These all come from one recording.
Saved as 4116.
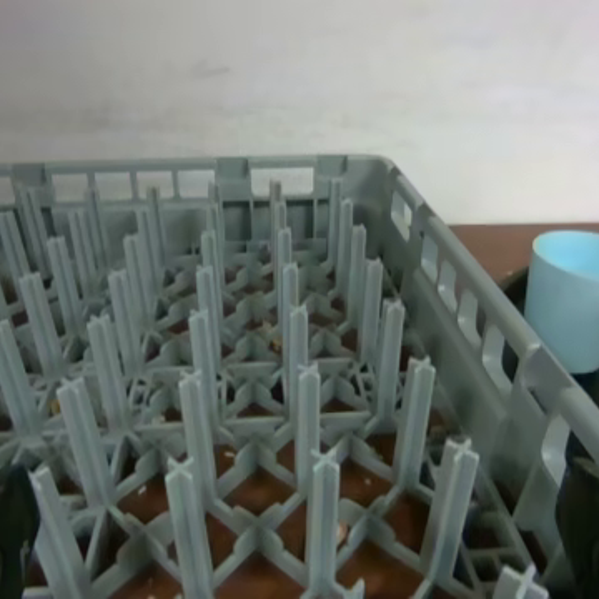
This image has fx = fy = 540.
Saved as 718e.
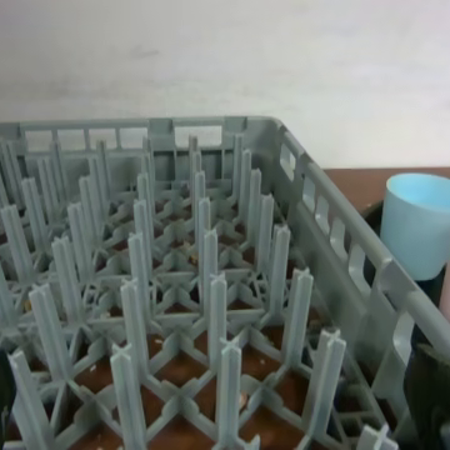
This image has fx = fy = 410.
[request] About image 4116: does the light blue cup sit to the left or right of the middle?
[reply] Right
